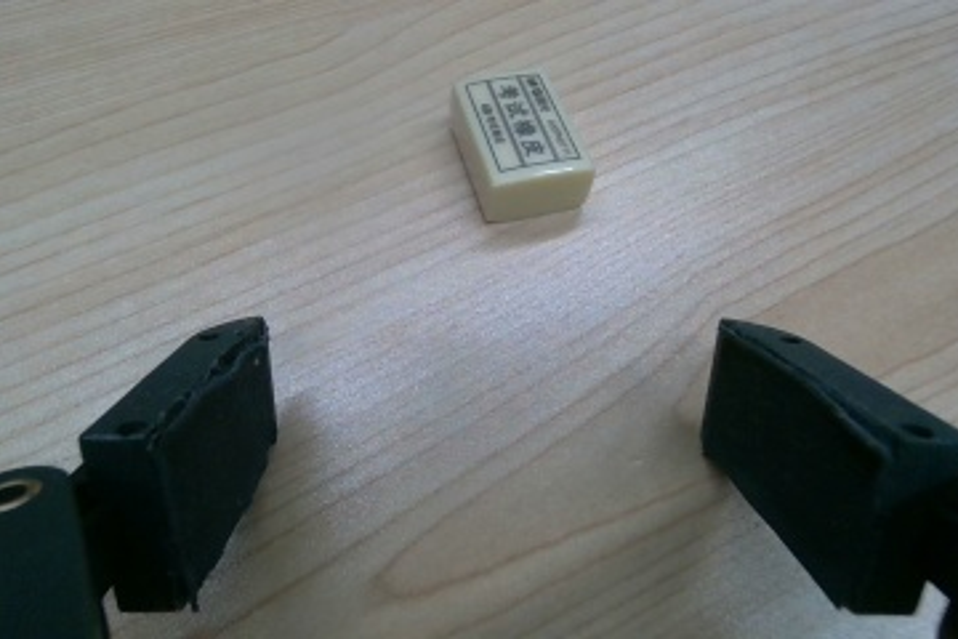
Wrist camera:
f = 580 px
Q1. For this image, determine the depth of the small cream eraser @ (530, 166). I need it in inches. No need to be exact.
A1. 5in

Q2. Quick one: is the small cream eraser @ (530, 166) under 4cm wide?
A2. yes

